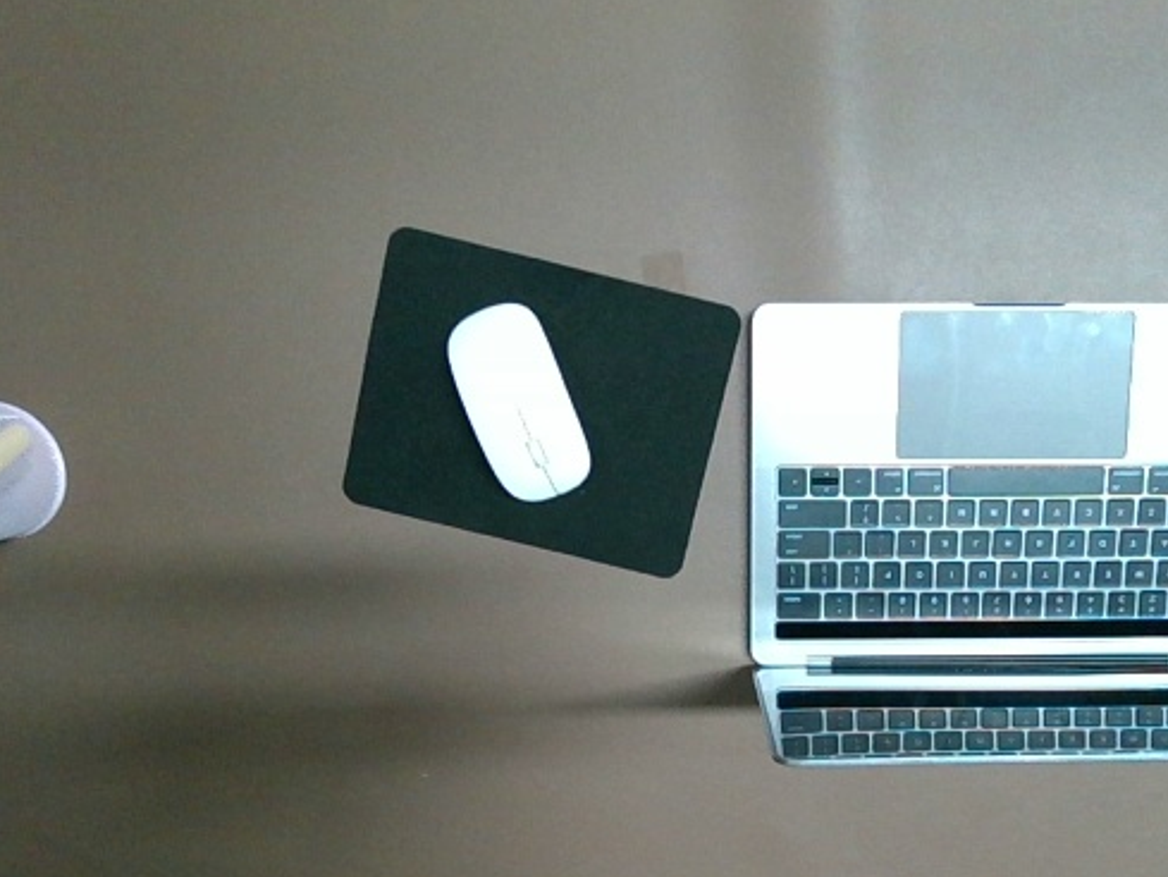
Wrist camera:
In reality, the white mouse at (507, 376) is six centimetres wide.
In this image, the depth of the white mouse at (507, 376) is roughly fifty-one centimetres.
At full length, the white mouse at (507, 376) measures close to eleven centimetres.
